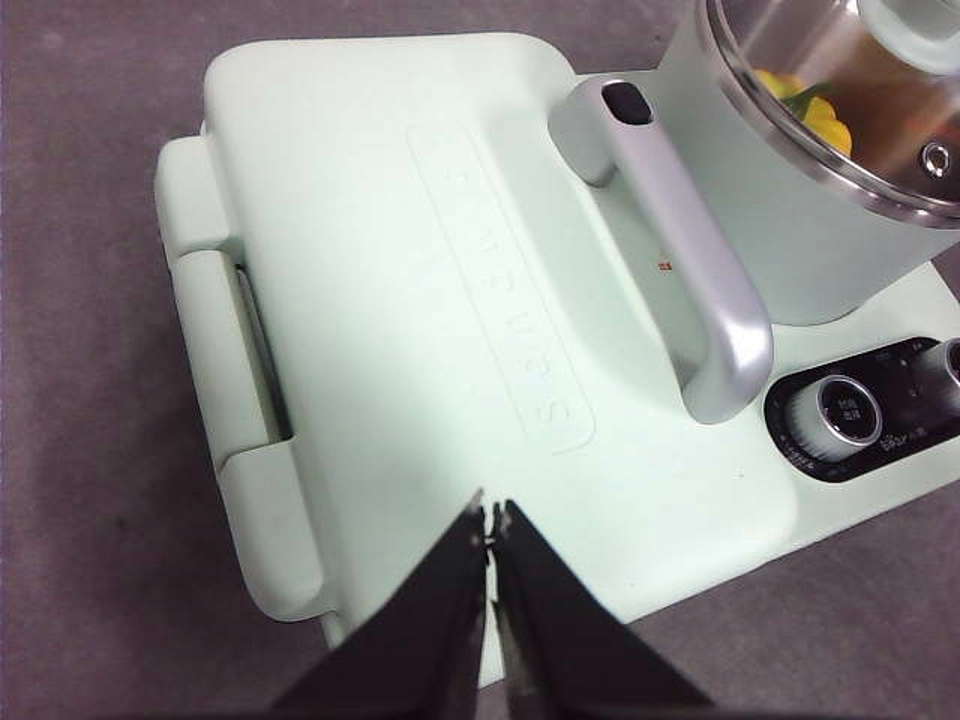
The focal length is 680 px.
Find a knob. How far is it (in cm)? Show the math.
Location: (834, 419)
Edge pixels: (794, 438), (873, 399)
Span in pixels = sqrt((873 - 794)**2 + (438 - 399)**2) = 88 px
Physical span ~ 3.8 cm
Depth = focal length * physical span / span in pixels = 680 * 3.8 / 88 = 29.4 cm
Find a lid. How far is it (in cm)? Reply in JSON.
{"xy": [851, 101], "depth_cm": 33.1}
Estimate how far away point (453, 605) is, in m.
0.085
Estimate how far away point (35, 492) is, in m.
0.264
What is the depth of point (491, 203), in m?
0.271
